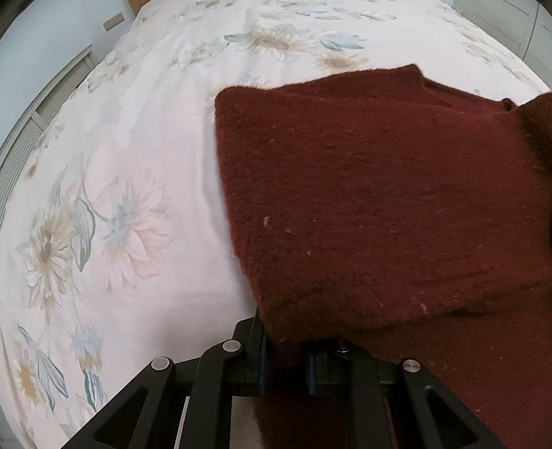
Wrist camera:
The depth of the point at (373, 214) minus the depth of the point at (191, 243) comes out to -0.038 meters.
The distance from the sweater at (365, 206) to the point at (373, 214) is 0.006 meters.
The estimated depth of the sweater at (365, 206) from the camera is 0.110 meters.
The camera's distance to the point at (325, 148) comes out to 0.129 meters.
